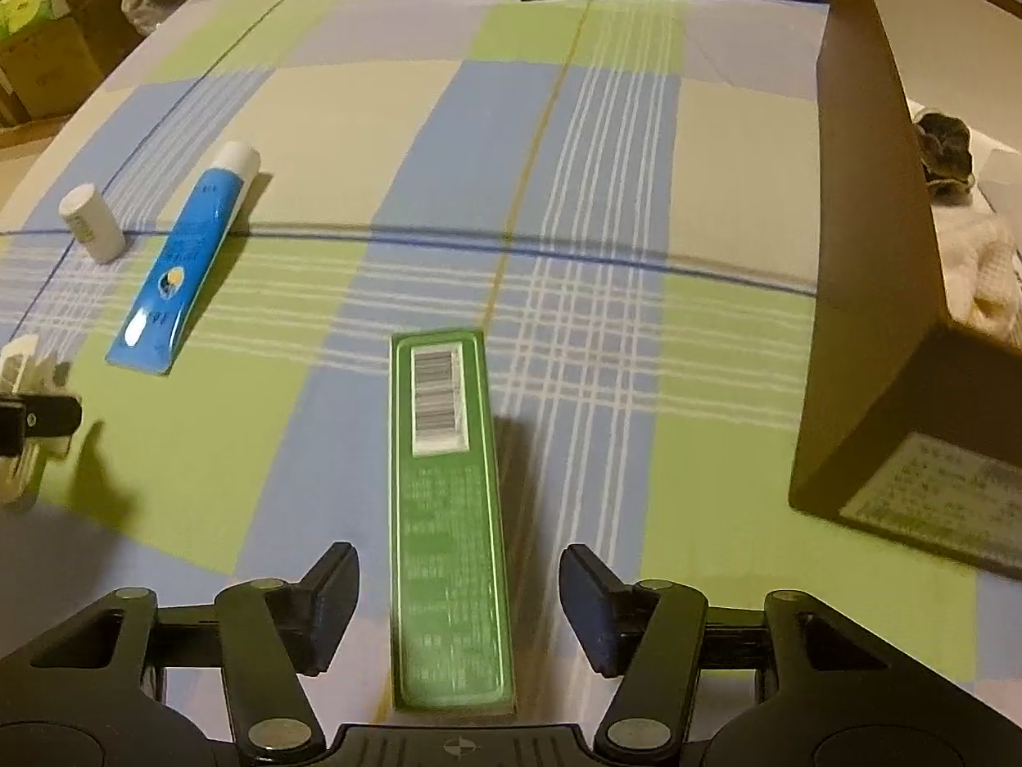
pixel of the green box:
(449, 515)
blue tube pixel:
(185, 261)
